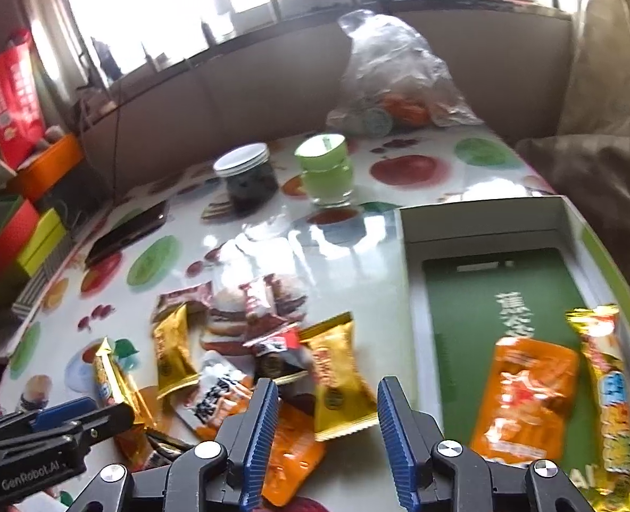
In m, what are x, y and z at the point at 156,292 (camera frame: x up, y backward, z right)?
(-0.035, -0.323, -0.171)

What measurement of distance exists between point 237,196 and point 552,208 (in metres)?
0.346

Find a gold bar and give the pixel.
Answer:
(608, 408)

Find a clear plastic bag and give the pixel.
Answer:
(395, 73)

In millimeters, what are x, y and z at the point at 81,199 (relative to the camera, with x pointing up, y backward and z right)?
(159, -642, -564)

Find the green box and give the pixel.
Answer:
[613, 280]

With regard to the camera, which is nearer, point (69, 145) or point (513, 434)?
point (513, 434)

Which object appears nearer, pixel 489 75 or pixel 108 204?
pixel 489 75

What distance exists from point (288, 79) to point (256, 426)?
609mm

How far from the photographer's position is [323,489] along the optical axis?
0.141 m

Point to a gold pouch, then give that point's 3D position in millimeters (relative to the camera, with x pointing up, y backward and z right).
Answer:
(339, 381), at (-69, -170, 13)

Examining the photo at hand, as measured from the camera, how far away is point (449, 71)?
510 millimetres

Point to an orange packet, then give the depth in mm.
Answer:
(525,408), 132 mm

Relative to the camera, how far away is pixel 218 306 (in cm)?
27.6

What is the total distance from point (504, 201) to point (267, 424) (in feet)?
0.766

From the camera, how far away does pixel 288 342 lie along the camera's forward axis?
0.202 meters

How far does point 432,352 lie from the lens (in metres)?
0.185

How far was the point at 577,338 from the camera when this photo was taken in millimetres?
154

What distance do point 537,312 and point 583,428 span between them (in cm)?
8.5

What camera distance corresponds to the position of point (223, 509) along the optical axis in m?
0.057

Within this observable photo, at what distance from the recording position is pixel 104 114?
1.969 feet
